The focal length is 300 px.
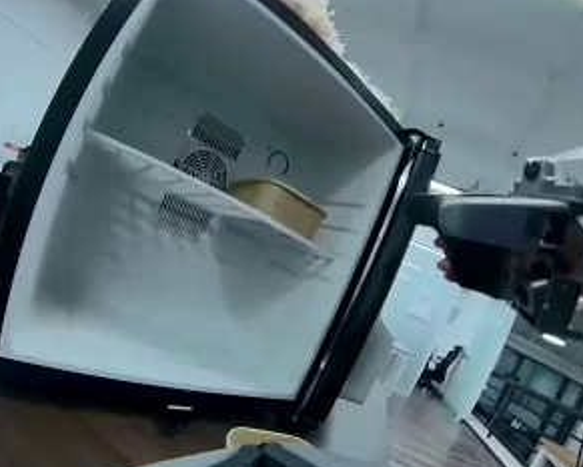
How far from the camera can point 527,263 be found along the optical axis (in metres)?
0.213

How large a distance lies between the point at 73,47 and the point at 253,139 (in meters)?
3.545

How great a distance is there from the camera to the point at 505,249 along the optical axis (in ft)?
0.712

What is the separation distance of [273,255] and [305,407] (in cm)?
27.8

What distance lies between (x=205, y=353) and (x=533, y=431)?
593.0 centimetres

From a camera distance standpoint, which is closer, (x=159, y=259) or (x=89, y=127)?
(x=89, y=127)

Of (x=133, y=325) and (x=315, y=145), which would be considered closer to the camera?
(x=133, y=325)

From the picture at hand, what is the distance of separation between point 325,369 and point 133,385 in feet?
0.878

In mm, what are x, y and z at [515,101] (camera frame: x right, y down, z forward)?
(2624, -1647, 3163)

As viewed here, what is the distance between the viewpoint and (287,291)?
504mm

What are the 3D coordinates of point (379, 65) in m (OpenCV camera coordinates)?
(1.104, -2.124, 3.658)

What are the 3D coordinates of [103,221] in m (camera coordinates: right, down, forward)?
(-0.281, -0.027, 0.411)

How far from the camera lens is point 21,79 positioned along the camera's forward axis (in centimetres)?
223.7

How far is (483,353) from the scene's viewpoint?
448.0 centimetres

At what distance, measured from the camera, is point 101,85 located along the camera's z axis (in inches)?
9.10

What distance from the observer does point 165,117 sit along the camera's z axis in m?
0.454

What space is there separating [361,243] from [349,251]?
2.1cm

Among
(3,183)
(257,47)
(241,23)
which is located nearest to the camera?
(3,183)

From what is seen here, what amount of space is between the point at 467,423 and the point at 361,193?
5510mm

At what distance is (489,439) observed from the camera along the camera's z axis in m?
3.627

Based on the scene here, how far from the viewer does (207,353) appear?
0.423 m

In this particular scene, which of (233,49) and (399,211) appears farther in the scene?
(399,211)

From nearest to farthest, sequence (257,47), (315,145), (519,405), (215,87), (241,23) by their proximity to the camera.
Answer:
1. (241,23)
2. (257,47)
3. (215,87)
4. (315,145)
5. (519,405)
